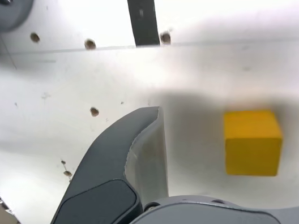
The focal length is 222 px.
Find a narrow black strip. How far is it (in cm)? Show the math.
Position in the image: (143, 19)
Opposite edges: (130, 21), (156, 17)
Size in the image = sqrt((156 - 130)**2 + (21 - 17)**2) = 26 px
Physical size ~ 2.0 cm
Distance = focal length * physical size / size in the image = 222 * 2.0 / 26 = 17.1 cm
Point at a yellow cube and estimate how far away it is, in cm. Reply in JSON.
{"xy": [252, 142], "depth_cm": 16.3}
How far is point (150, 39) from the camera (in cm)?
17.2
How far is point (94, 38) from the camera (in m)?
0.180
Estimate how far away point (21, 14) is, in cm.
17.2
